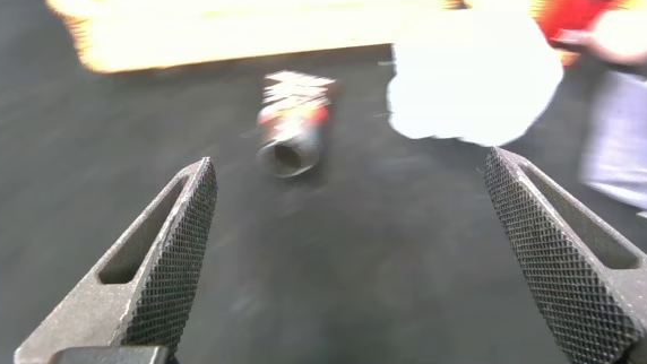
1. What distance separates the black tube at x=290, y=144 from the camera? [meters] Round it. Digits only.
0.32
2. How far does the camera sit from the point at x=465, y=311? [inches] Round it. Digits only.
11
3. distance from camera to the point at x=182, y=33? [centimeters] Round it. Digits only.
34
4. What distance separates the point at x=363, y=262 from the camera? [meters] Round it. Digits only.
0.30
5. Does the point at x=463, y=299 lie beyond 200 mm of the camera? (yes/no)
Yes.
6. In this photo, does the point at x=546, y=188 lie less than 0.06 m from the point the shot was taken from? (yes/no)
No.
